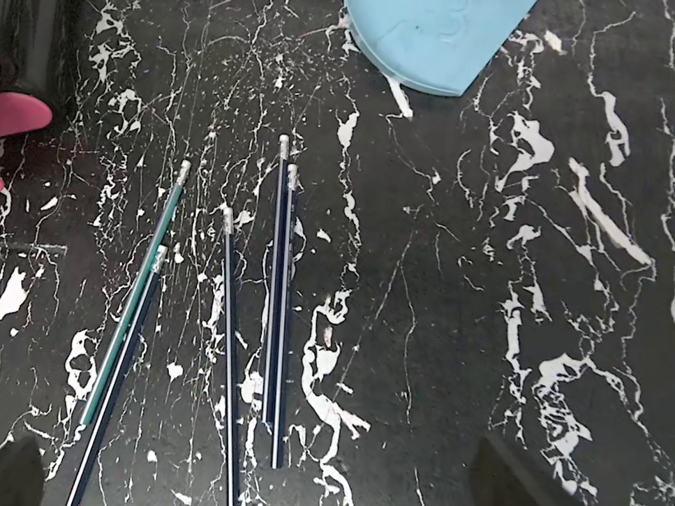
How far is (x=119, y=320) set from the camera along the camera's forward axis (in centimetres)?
31.9

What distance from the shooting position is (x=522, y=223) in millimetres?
332

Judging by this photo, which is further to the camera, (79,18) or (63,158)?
(79,18)

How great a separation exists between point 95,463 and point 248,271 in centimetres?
15.5

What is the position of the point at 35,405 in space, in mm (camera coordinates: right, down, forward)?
(-215, 100, 313)

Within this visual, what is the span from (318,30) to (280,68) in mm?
44

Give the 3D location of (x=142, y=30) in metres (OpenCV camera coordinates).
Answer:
(-0.176, -0.187, 0.382)

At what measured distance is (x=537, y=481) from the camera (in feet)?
0.308

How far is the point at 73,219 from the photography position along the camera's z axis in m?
0.343

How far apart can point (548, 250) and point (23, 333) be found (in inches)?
14.57

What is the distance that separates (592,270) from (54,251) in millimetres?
376

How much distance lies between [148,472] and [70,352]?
96 millimetres

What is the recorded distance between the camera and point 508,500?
0.335 ft

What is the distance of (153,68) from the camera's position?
372 millimetres

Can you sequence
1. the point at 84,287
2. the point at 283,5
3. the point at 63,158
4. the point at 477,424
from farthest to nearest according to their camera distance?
the point at 283,5
the point at 63,158
the point at 84,287
the point at 477,424

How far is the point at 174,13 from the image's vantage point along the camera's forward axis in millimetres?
384

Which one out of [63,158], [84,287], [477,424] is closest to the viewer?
[477,424]

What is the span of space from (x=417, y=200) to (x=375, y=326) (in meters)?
0.086

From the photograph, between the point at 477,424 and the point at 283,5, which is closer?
the point at 477,424

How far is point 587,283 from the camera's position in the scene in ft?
1.059

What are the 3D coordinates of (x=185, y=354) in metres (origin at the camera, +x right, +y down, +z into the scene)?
(-0.107, 0.064, 0.319)

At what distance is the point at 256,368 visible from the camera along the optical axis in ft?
1.034
